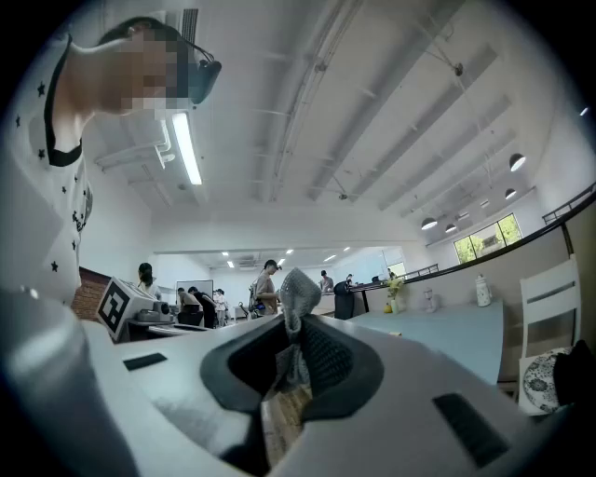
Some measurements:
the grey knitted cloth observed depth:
10 cm
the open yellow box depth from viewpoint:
not found
